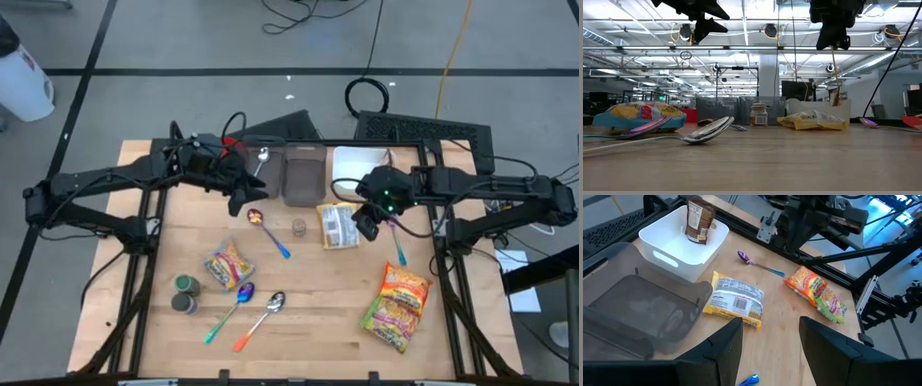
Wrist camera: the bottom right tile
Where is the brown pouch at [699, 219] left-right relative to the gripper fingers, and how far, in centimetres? Left 15.3 cm
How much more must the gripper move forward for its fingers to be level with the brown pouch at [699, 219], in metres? 0.389 m
